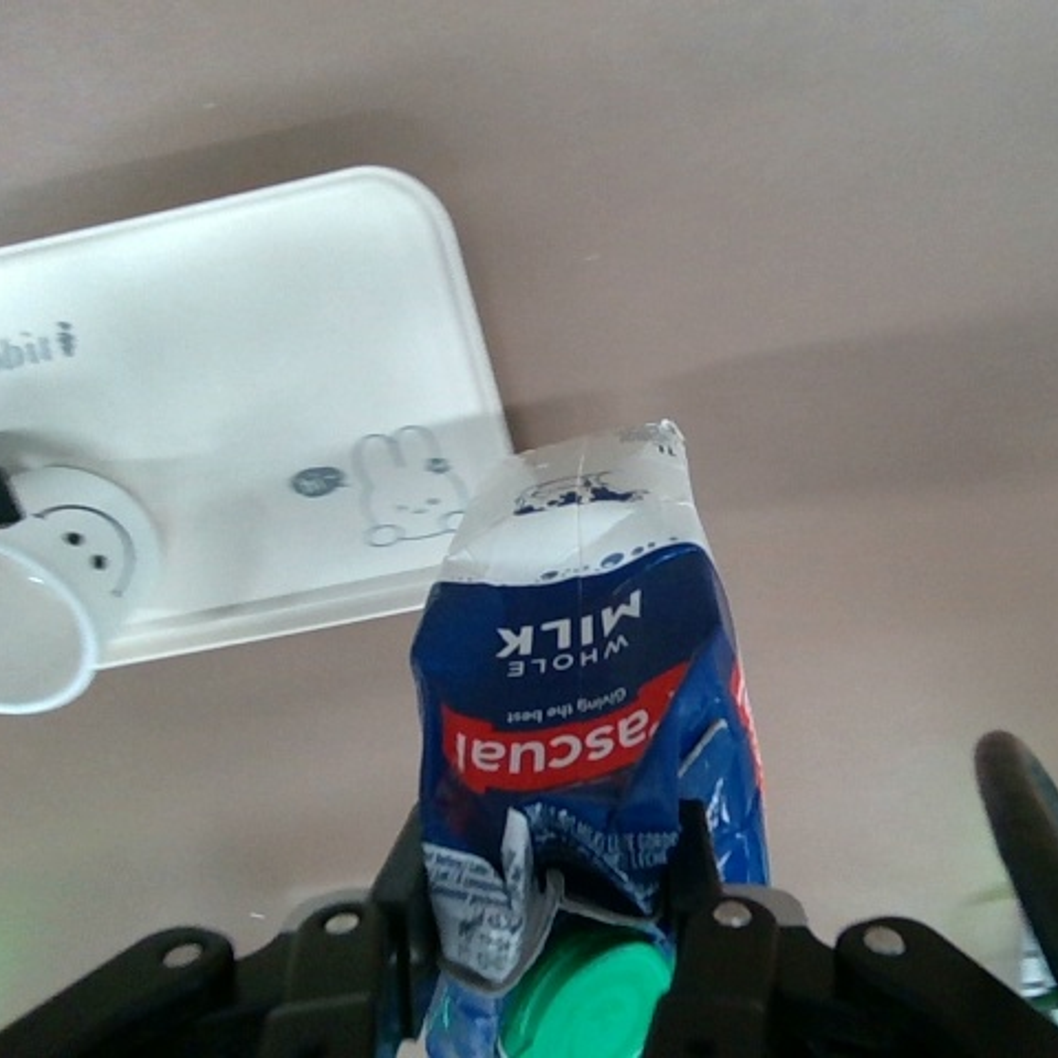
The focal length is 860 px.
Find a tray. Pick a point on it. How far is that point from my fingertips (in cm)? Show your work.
Where the fingertips would meet: pixel (557, 843), depth ~ 16.4 cm
Tray: pixel (234, 329), depth ~ 40.1 cm
Ahead = object depth - fingertip depth = 40.1 - 16.4 = 23.7 cm
Right of the fingertips ~ -16.8 cm
Down from the fingertips ~ -15.6 cm
Total distance = sqrt(ahead**2 + right**2 + down**2) = sqrt(23.7**2 + (-16.8)**2 + (-15.6)**2) = 33.0 cm
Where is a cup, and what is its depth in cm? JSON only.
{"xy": [5, 607], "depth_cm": 40.6}
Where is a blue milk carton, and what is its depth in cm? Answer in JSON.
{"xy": [587, 706], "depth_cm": 13.6}
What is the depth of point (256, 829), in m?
0.563
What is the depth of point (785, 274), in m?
0.404
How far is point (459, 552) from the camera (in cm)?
16.9
